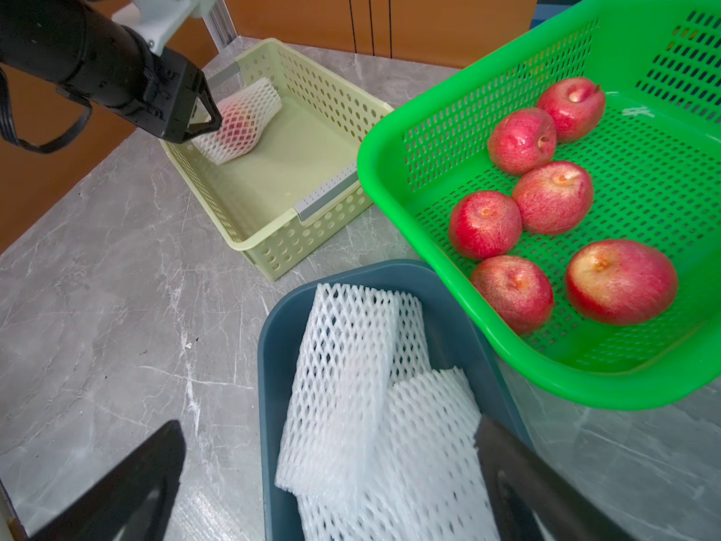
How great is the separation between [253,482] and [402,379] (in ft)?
0.511

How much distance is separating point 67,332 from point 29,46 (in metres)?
0.313

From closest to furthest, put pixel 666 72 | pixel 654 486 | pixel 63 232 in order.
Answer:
pixel 654 486 < pixel 666 72 < pixel 63 232

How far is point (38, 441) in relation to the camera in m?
0.286

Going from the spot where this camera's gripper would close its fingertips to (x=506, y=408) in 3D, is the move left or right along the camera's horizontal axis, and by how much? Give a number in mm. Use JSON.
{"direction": "right", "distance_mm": 99}

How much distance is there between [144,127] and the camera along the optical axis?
0.827ft

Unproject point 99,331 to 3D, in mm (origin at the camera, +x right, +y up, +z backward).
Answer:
(-315, -68, -337)

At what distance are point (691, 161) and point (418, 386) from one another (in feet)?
1.193

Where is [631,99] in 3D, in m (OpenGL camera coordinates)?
(0.310, 0.184, -0.379)

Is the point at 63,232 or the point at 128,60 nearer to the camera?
the point at 128,60

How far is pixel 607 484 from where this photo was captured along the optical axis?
0.232 metres

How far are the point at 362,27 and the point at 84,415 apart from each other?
65.4cm

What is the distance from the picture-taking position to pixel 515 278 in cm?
24.9

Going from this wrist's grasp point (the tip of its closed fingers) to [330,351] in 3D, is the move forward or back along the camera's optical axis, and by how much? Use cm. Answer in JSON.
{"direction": "forward", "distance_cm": 12.7}

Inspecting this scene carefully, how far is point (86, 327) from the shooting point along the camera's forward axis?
13.47 inches

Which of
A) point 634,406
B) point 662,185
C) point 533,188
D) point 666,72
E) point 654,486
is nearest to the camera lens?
point 634,406

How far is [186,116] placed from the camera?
0.262 meters

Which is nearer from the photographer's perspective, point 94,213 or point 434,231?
point 434,231

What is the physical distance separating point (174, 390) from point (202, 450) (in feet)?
0.215

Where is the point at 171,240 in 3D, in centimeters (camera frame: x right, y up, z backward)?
(-25.8, 3.9, -38.8)

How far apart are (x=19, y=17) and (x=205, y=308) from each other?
0.833ft

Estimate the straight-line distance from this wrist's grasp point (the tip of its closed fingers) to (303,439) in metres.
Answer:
0.126

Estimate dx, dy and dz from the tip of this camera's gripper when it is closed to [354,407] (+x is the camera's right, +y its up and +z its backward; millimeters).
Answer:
(4, -33, -101)

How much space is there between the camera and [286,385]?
9.76 inches

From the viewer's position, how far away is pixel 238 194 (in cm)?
40.9

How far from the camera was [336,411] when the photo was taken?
0.655 feet
